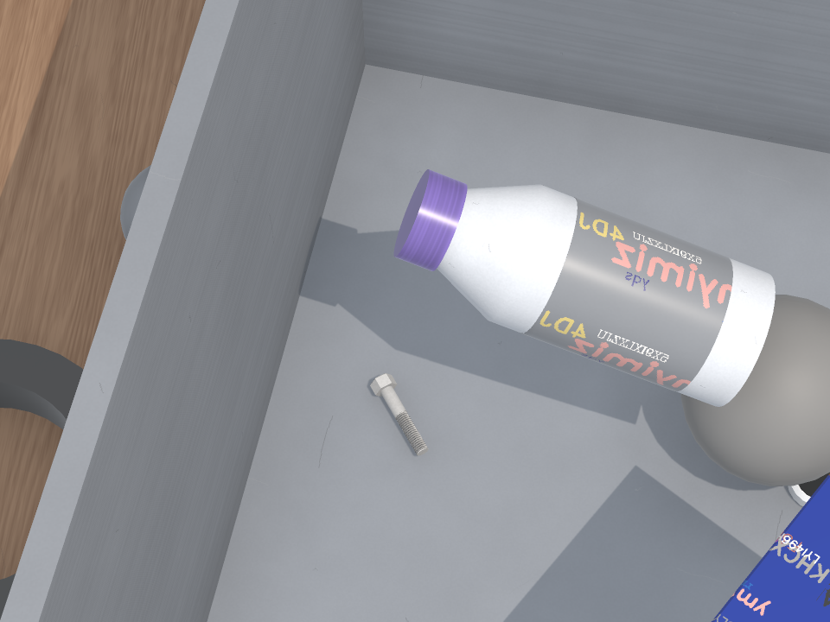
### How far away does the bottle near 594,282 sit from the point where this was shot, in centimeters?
61.3

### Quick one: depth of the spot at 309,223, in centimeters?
73.0

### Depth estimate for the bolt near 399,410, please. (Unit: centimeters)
71.5

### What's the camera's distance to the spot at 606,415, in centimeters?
72.1

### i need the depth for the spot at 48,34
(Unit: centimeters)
79.8

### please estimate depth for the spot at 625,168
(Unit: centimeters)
76.6

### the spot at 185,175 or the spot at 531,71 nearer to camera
spot at 185,175

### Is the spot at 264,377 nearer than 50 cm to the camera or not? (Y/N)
N

